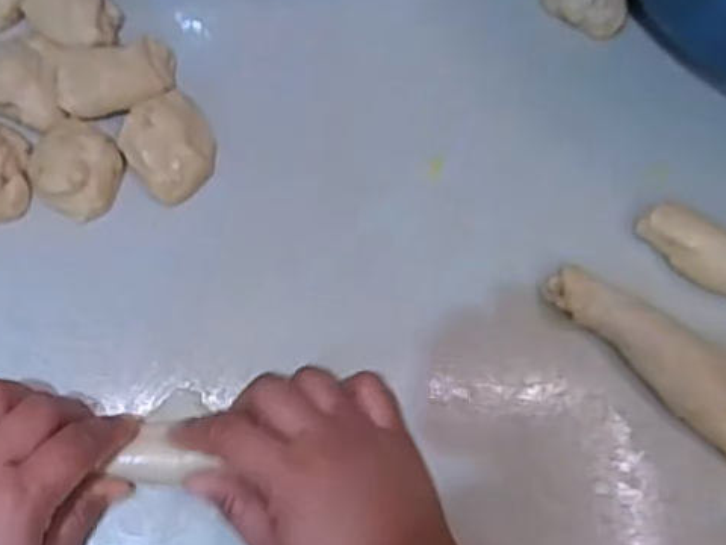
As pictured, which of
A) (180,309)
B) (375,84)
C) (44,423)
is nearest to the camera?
(44,423)

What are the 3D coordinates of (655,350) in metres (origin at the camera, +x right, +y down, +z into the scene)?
(0.135, 0.040, 0.434)

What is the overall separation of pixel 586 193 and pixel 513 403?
11.4 cm

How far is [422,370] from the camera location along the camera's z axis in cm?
43.2

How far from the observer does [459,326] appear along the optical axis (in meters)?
0.444

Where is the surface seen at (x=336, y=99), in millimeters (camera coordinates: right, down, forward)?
(-17, -87, 471)

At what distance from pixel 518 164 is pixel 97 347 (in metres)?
0.232

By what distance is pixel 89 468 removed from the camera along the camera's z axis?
348mm

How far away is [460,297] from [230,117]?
0.150 metres

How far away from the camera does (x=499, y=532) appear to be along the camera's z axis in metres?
0.424

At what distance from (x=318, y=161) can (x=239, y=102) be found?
0.052m

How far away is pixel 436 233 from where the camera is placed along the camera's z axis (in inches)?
17.97

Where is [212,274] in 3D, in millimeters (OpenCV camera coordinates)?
(-77, 1, 432)

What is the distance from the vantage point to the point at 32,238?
42.6 cm

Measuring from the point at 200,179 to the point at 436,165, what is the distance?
0.121 meters

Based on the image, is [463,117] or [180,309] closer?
[180,309]

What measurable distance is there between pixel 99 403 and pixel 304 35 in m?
0.223

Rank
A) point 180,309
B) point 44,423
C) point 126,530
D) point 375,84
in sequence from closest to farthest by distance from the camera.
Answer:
point 44,423
point 126,530
point 180,309
point 375,84

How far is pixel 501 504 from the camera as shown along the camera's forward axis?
42.7cm

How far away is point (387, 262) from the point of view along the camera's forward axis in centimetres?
45.1

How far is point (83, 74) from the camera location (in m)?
0.440

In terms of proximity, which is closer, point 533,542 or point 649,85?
point 533,542

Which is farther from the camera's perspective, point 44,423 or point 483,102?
point 483,102
